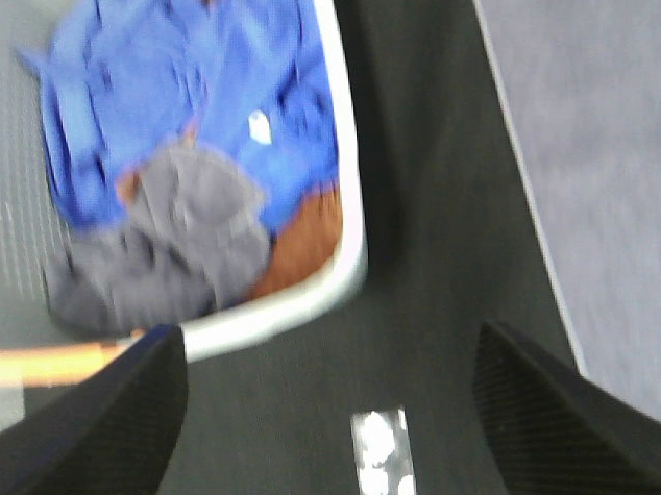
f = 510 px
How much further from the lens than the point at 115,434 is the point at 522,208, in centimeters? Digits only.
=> 35.2
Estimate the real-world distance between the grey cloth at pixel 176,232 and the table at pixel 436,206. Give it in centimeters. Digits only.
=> 22.0
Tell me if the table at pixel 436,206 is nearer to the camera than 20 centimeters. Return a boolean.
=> false
